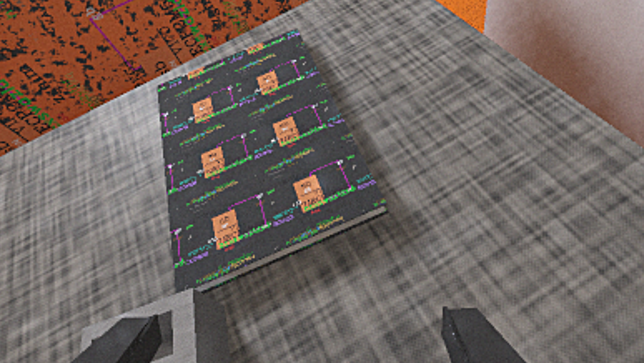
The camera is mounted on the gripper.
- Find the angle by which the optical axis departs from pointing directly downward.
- 34°
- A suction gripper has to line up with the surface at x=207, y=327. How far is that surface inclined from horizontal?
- 90°
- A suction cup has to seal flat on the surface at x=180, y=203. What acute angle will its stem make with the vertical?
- 0°
